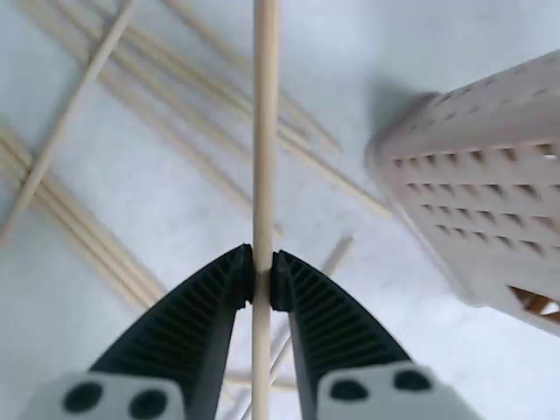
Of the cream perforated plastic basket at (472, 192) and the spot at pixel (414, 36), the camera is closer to the cream perforated plastic basket at (472, 192).
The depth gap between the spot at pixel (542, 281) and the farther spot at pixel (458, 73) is 6cm.
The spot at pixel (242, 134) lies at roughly 22cm from the camera.
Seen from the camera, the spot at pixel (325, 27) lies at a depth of 22cm.
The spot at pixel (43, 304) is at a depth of 21cm.
